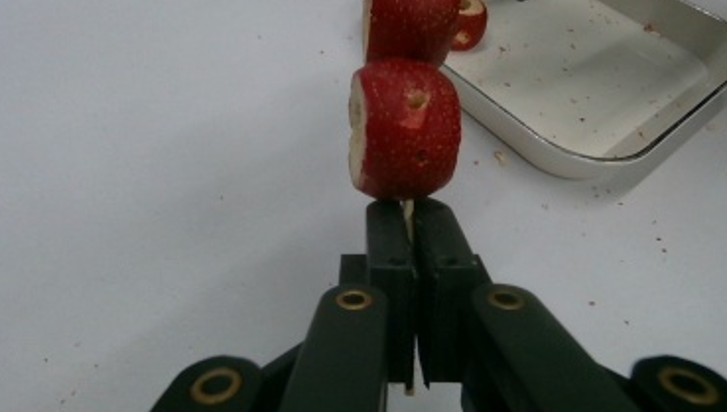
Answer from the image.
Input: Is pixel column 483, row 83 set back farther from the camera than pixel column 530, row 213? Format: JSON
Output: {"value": true}
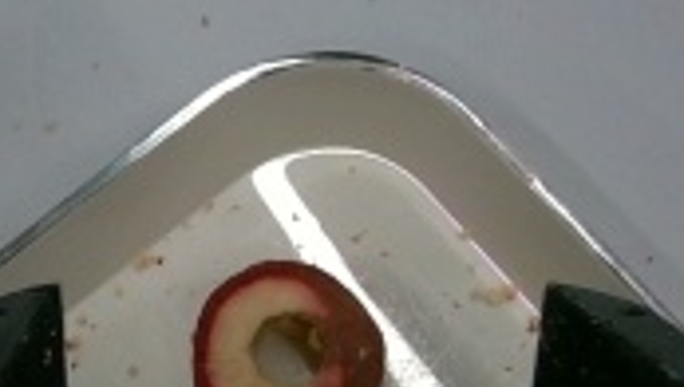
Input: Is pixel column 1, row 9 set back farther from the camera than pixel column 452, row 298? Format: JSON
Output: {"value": true}
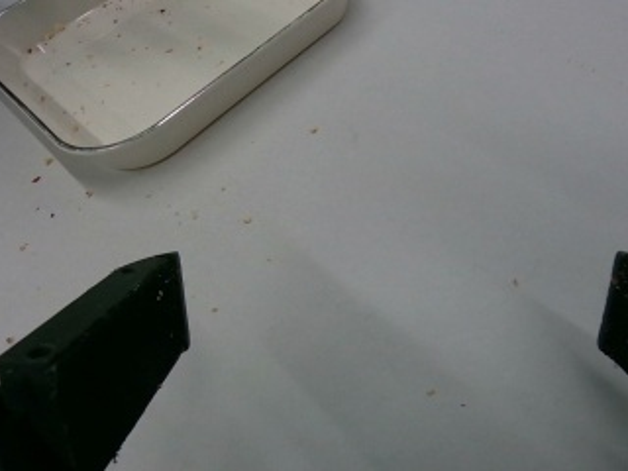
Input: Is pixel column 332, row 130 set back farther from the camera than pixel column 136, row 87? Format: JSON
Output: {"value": false}
